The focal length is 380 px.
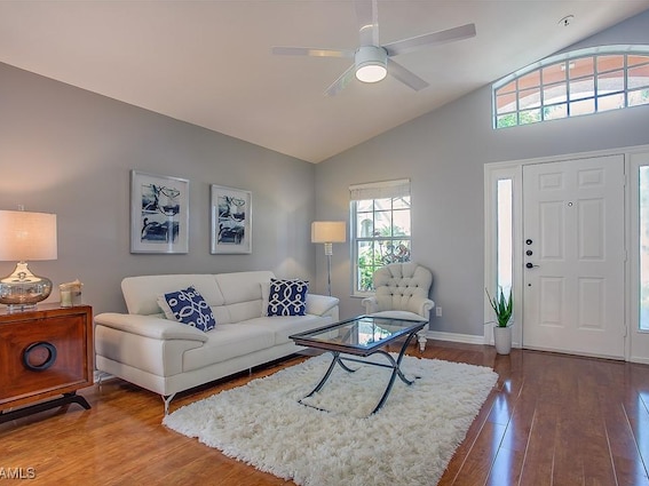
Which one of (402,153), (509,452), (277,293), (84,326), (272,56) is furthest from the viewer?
(402,153)

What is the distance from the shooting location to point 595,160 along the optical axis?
13.1 ft

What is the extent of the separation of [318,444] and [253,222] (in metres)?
3.20

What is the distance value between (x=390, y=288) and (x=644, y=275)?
8.46ft

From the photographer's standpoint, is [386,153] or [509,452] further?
[386,153]

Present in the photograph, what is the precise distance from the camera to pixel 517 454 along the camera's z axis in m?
2.10

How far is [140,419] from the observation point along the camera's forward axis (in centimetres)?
256

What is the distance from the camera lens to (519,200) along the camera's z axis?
4.39 m

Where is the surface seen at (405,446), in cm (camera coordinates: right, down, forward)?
(45, 113, 210)

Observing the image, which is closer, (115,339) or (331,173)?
(115,339)

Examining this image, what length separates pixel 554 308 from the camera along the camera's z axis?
13.9 feet

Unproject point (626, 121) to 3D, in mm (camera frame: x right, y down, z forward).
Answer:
(3050, -1225, 3859)

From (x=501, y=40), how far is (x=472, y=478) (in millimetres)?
3744

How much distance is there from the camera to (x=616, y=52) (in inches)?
157

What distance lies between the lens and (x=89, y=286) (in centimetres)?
326

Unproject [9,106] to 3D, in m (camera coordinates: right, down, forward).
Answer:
(-2.34, -1.01, 2.82)

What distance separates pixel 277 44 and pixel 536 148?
3.06 metres

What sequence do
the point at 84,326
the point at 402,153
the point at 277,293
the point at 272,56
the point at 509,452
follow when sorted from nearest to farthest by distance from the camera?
the point at 509,452
the point at 84,326
the point at 272,56
the point at 277,293
the point at 402,153

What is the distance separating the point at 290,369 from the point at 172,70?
2815 mm

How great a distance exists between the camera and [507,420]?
2.53 metres

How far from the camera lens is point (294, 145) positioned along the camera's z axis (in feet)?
17.0

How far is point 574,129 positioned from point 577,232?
1107mm

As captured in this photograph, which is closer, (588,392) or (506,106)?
(588,392)
